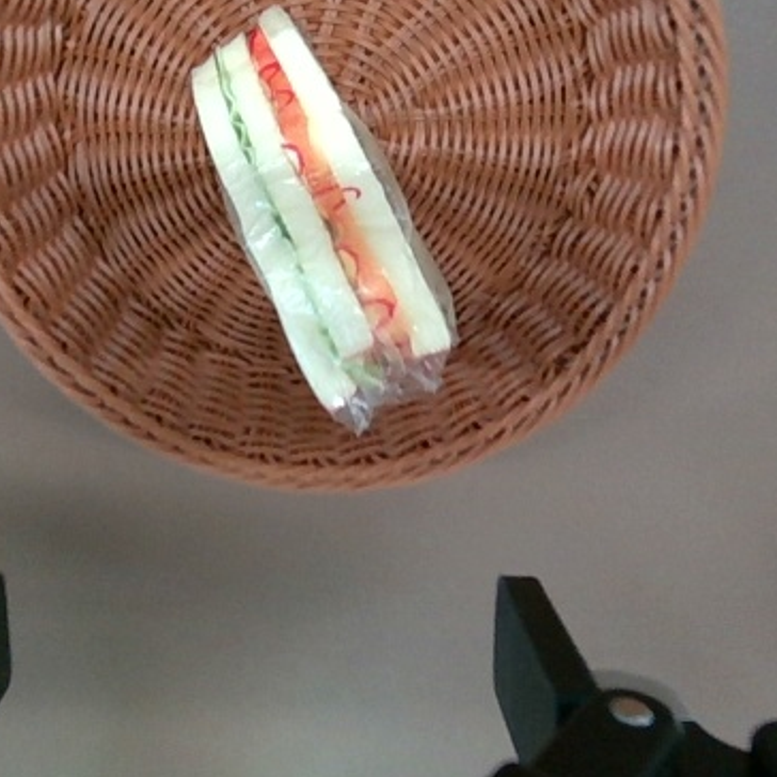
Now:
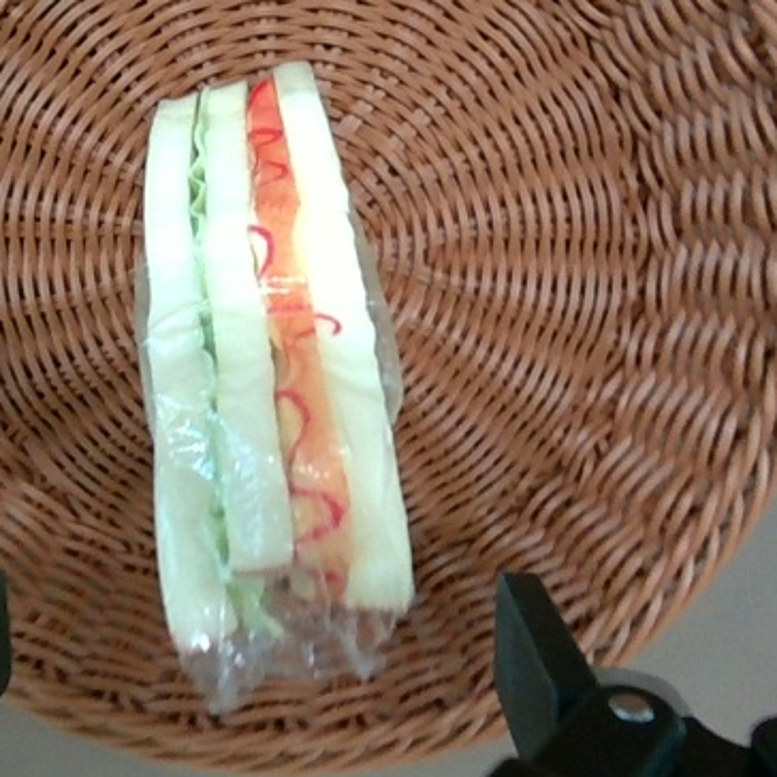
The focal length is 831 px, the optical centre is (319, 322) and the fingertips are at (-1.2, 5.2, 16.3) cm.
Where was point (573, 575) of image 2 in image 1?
[556, 322]
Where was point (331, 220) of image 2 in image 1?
[332, 122]
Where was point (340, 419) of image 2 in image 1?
[375, 252]
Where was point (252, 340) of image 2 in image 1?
[310, 221]
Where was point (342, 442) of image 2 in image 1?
[380, 266]
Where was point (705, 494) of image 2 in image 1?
[639, 258]
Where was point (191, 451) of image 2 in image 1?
[296, 301]
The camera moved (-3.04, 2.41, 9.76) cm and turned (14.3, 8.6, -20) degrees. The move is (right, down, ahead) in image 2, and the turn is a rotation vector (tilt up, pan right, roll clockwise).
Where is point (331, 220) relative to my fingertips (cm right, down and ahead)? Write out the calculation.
Match in image 1: (332, 122)
Lens distortion: small
Corrected for the turn = (332, 122) rotated by (-14.3, -8.6, 20) degrees = (241, 324)
Parallax in y = 324 - 220 = 104 px
Pixels from centre = 324 - 322 = 2 px
Depth = (focal length × move down - pixels from centre × move ahead) / parallax = (831 × 2.41 - 2 × 9.76) / 104 = (2002.71 - 19.52) / 104 = 1983.19 / 104 = 19.1 cm
Right of the camera = (x - centre x) × depth / focal length = (331 - 319) × 19.1 / 831 = 0.3 cm
Down from the camera = (y - centre y) × depth / focal length = (220 - 322) × 19.1 / 831 = -2.3 cm
Offset = (right, down, depth) - fingertips = (0.3, -2.3, 19.1) - (-1.2, 5.2, 16.3) = (1.5, -7.5, 2.8) cm
Between the fingers? no
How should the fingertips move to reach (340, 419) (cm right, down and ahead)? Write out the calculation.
Match in image 1: (375, 252)
Lens distortion: small
Corrected for the turn = (375, 252) rotated by (-14.3, -8.6, 20) degrees = (236, 459)
Parallax in x = 236 - 340 = -104 px
Pixels from centre = 236 - 319 = -83 px
Depth = (focal length × move right - pixels from centre × move ahead) / parallax = (831 × (-3.04) - (-83) × 9.76) / (-104) = (-2526.24 - (-810.08)) / (-104) = -1716.16 / (-104) = 16.5 cm
Right of the camera = (x - centre x) × depth / focal length = (340 - 319) × 16.5 / 831 = 0.4 cm
Down from the camera = (y - centre y) × depth / focal length = (419 - 322) × 16.5 / 831 = 1.9 cm
Offset = (right, down, depth) - fingertips = (0.4, 1.9, 16.5) - (-1.2, 5.2, 16.3) = (1.6, -3.3, 0.2) cm
Between the fingers? no
